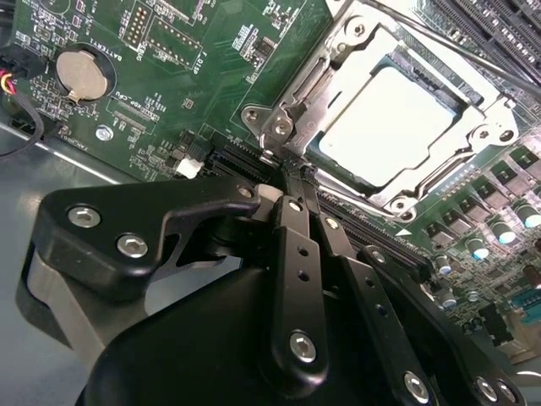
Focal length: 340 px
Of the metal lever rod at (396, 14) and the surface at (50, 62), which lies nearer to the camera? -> The metal lever rod at (396, 14)
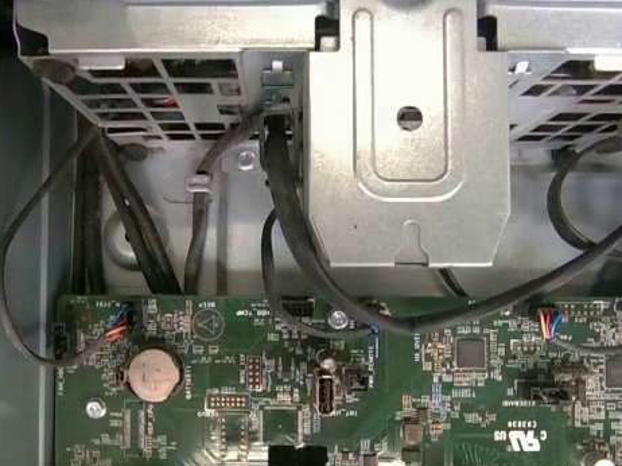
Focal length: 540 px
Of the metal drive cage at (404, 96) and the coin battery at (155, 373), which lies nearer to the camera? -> The metal drive cage
